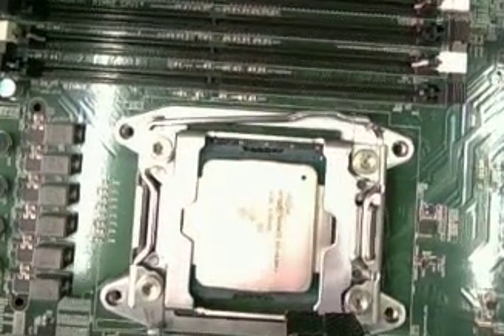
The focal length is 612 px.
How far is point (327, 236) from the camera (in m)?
0.202
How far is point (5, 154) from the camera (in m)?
0.209
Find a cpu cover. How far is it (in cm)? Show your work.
Position in the image: (366, 218)
Edge pixels: (138, 214), (381, 226)
Apparent size = √((381 - 138)² + (226 - 214)²) = 243 px
True size ≈ 8.1 cm
Distance = focal length · true size / apparent size = 612 · 8.1 / 243 = 20.4 cm
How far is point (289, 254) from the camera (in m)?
0.200
